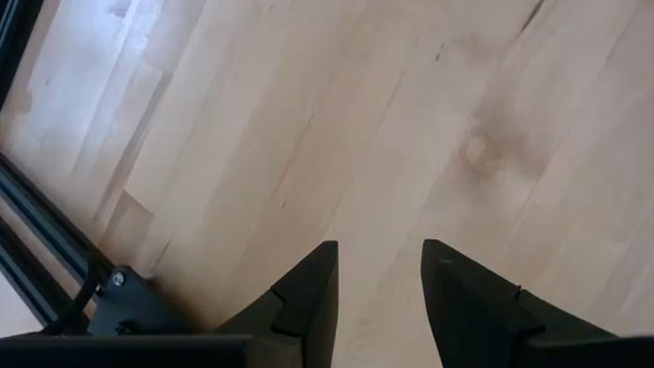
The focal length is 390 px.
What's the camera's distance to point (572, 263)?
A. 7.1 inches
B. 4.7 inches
A.

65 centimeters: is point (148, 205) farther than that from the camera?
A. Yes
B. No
B.

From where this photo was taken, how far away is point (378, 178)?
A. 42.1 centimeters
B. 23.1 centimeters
B.

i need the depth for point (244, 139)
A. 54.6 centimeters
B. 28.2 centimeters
B.

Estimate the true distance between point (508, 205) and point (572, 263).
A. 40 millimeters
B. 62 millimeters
A.

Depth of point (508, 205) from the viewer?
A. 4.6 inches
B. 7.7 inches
B.

